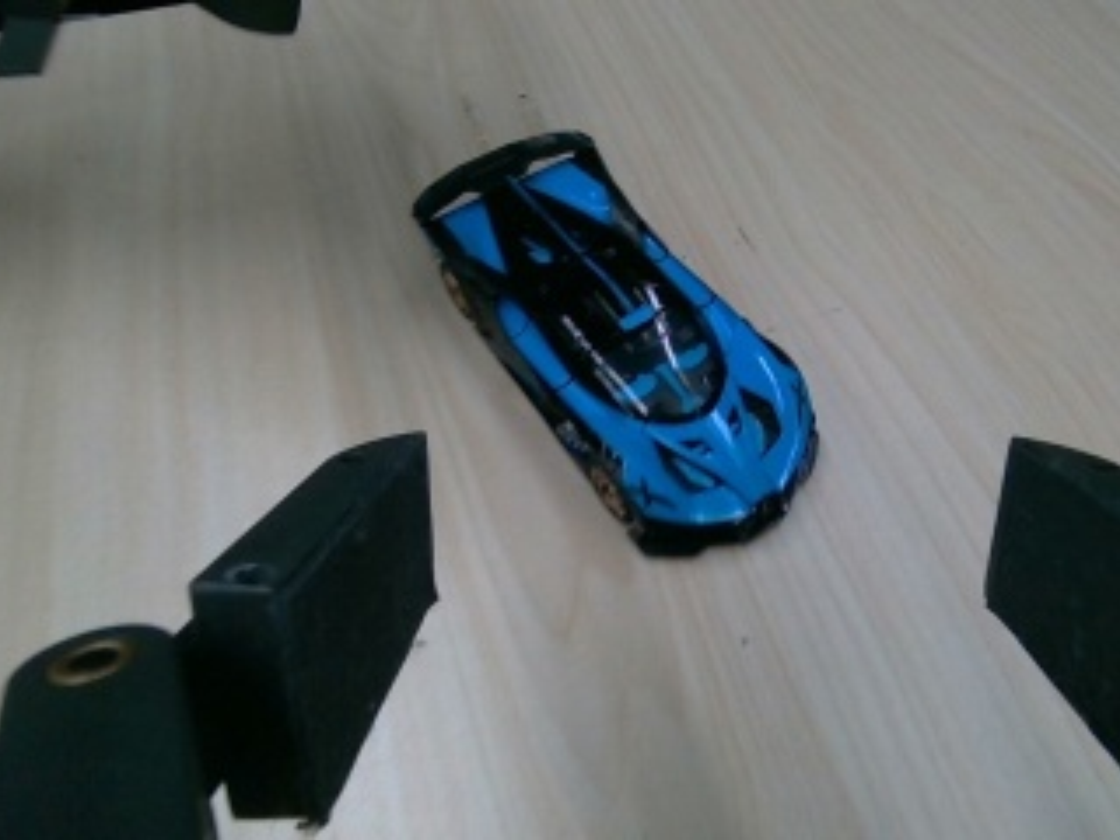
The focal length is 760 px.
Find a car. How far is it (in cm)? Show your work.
Location: (624, 344)
Opposite edges: (533, 404), (698, 280)
Apparent size = sqrt((698 - 533)^2 + (404 - 280)^2) = 206 px
Physical size: about 6.4 cm
Depth = focal length * physical size / apparent size = 760 * 6.4 / 206 = 23.6 cm
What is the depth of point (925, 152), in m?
0.317
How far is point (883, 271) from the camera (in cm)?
28.1
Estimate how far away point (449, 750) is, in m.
0.190
